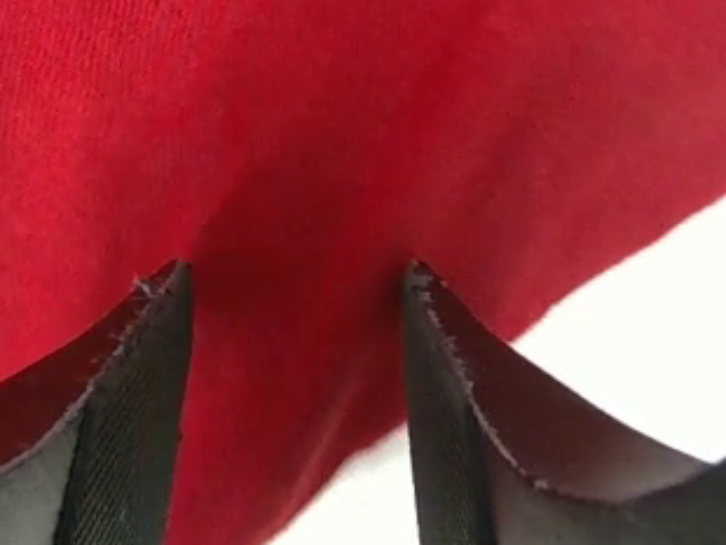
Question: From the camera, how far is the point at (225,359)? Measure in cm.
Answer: about 15 centimeters

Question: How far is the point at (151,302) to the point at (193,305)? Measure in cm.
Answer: about 2 centimeters

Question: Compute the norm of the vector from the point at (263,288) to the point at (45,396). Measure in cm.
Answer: about 6 centimeters

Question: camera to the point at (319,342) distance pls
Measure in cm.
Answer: about 15 centimeters

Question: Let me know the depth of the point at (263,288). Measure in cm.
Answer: about 15 centimeters

